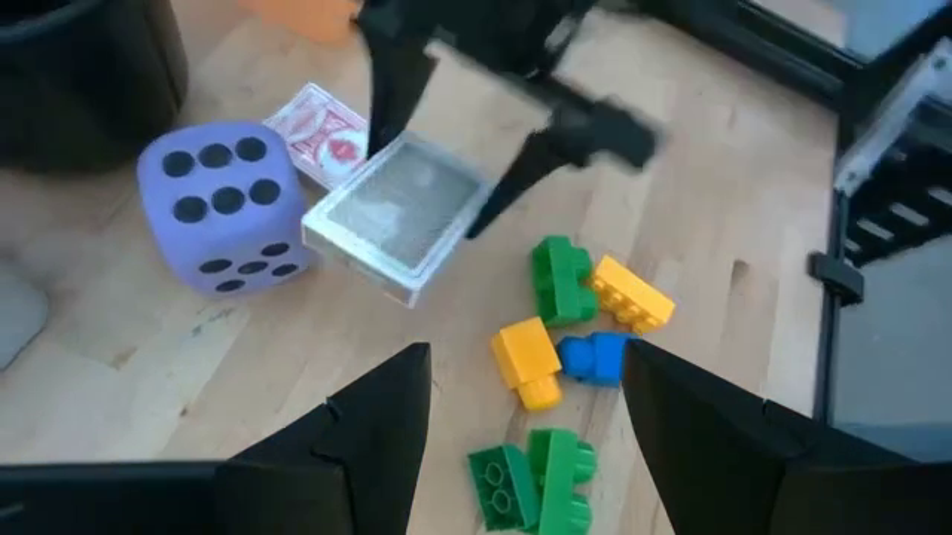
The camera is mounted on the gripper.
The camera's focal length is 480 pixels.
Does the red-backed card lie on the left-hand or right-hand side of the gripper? left
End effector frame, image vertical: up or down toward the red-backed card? up
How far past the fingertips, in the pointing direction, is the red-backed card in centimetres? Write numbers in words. twenty-eight centimetres
